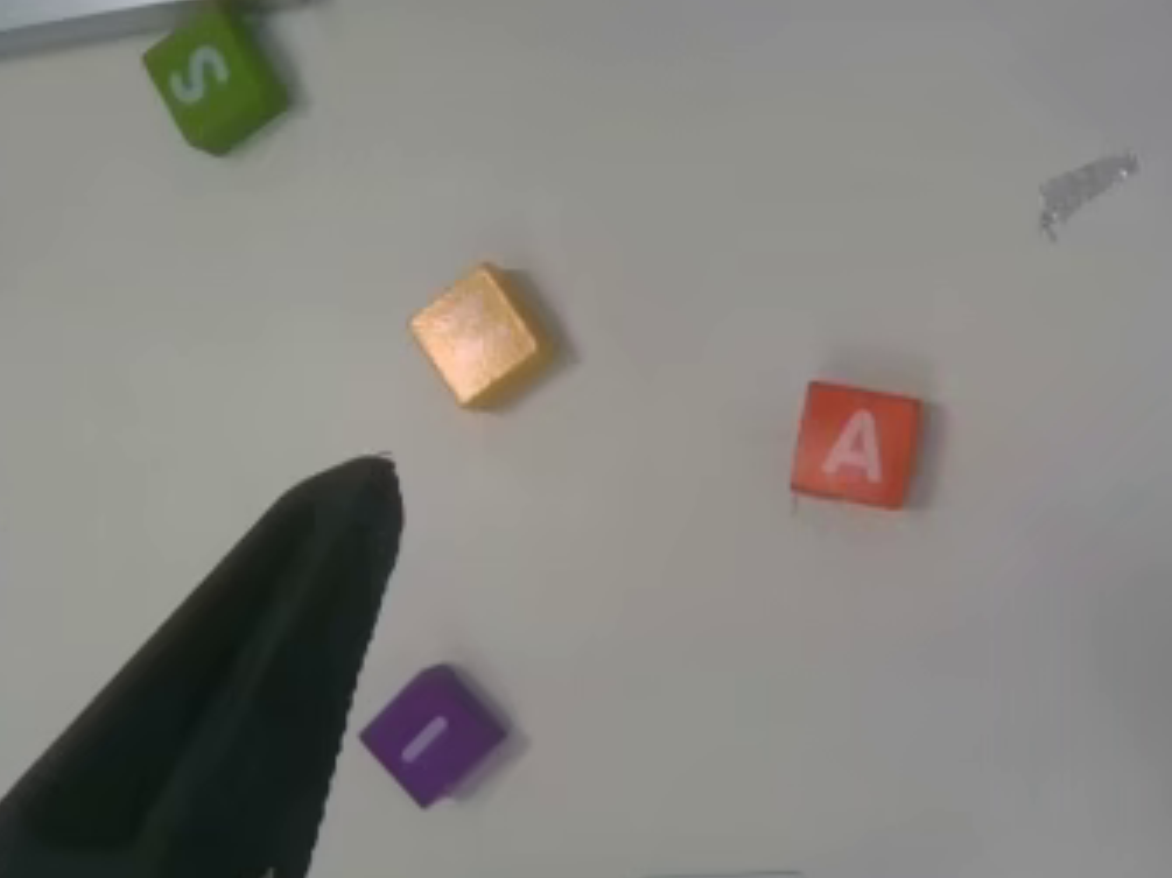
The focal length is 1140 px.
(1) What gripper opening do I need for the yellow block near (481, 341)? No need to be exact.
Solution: 3 cm
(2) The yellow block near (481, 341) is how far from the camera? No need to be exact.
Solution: Around 32 cm.
